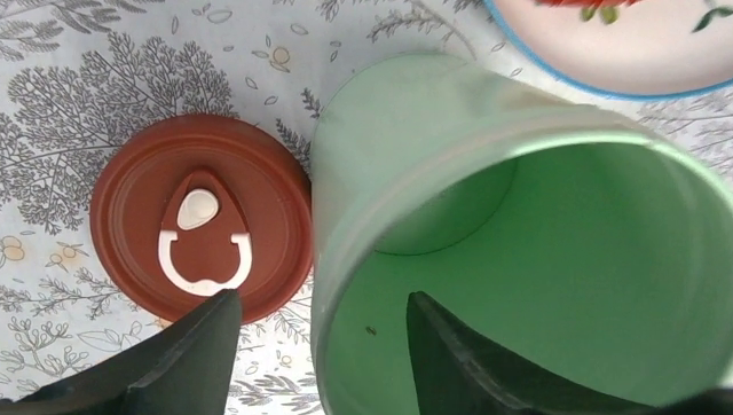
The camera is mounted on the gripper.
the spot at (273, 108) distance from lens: 24.0 cm
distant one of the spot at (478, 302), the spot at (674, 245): The spot at (478, 302)
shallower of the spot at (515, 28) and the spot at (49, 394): The spot at (49, 394)
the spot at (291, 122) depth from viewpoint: 24.4 cm
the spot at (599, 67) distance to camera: 23.7 cm
